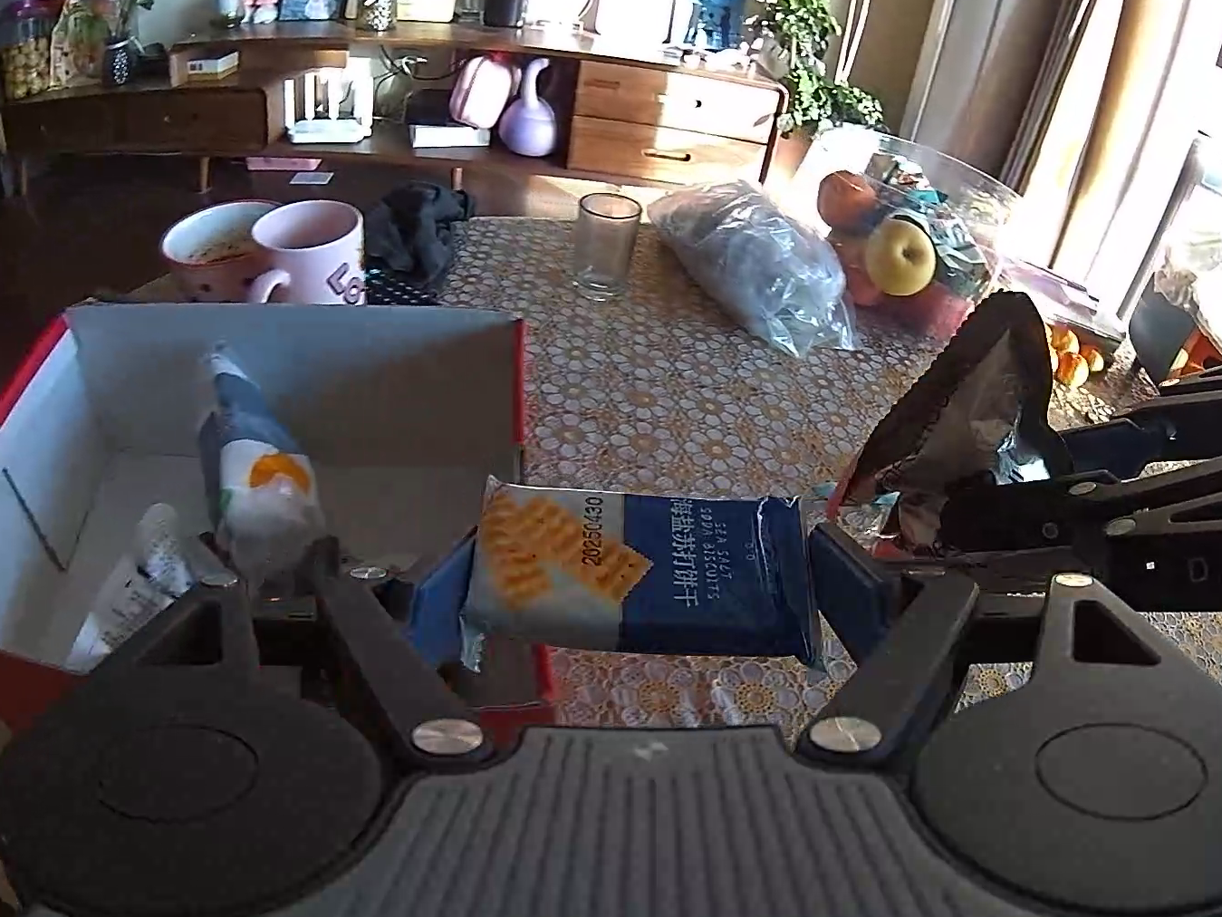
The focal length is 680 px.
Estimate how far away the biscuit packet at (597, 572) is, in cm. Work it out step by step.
Physical size ≈ 7.0 cm
Endpoints: (472, 574), (808, 570)
Size in pixels = √((808 - 472)² + (574 - 570)²) = 336 px
Distance from the camera = focal length · physical size / size in pixels = 680 · 7.0 / 336 = 14.2 cm
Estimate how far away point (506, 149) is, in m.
1.742
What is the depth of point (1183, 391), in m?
0.170
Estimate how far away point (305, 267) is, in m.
0.402
